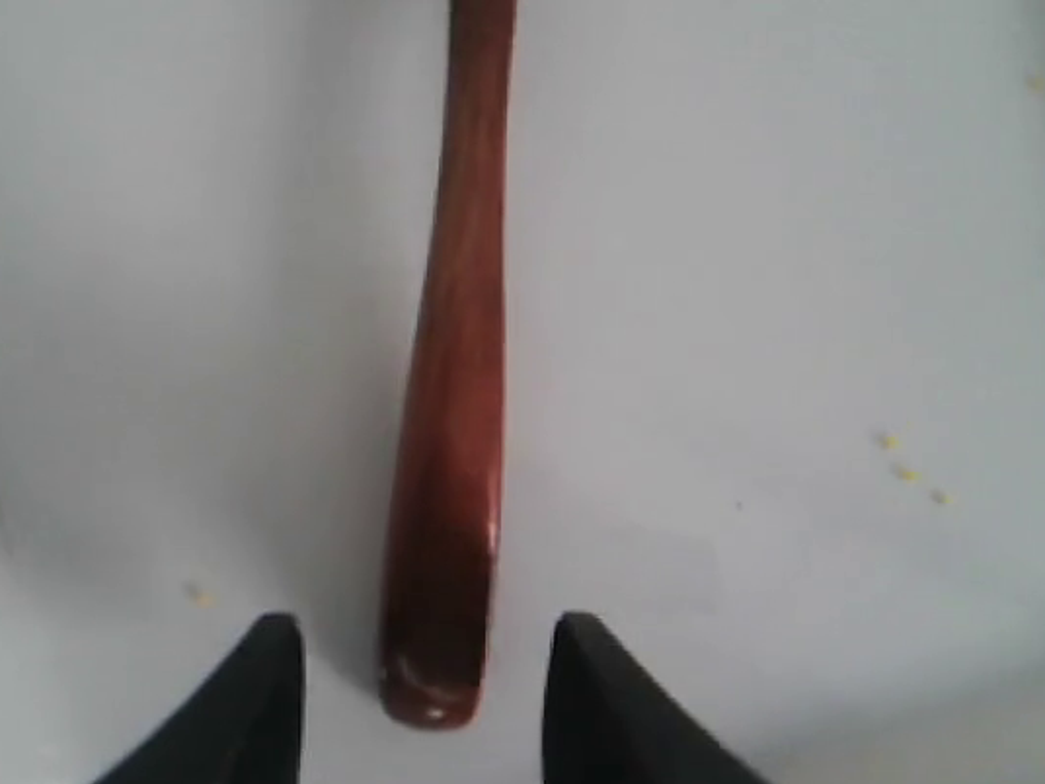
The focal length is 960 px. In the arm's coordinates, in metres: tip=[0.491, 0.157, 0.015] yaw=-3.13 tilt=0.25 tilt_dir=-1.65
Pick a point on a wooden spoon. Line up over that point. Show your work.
Wooden spoon: at (457, 449)
Spot straight below the gripper: (428, 667)
Gap right in the picture ≈ 0.003 m
Gap up in the picture ≈ 0.028 m
Picture right, in the arm's axes = (cos(yaw), sin(yaw)) = (cos(-3.13), sin(-3.13)) = (-1.000, -0.012)
Picture up, in the arm's axes = (-sin(yaw), cos(yaw)) = (0.012, -1.000)
Move = gap right × picture right + gap up × picture up = 0.003 × (-1.000, -0.012) + 0.028 × (0.012, -1.000) = (-0.003, -0.028) m
Goal = tip + move = (0.491, 0.157) + (-0.003, -0.028) = (0.488, 0.129) m
Distance to move = √((-0.003)² + (-0.028)²) = 0.028 m
Lined up already (within 0.02 m)? 0.028 ≥ 0.02, so no
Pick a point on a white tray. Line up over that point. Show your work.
White tray: at (790, 293)
Spot straight below the gripper: (428, 667)
Gap right in the picture ≈ 0.052 m
Gap up in the picture ≈ 0.049 m
Picture right, in the arm's axes = (cos(yaw), sin(yaw)) = (cos(-3.13), sin(-3.13)) = (-1.000, -0.012)
Picture up, in the arm's axes = (-sin(yaw), cos(yaw)) = (0.012, -1.000)
Move = gap right × picture right + gap up × picture up = 0.052 × (-1.000, -0.012) + 0.049 × (0.012, -1.000) = (-0.051, -0.050) m
Goal = tip + move = (0.491, 0.157) + (-0.051, -0.050) = (0.440, 0.107) m
Distance to move = √((-0.051)² + (-0.050)²) = 0.071 m
Lined up already (within 0.02 m)? 0.071 ≥ 0.02, so no
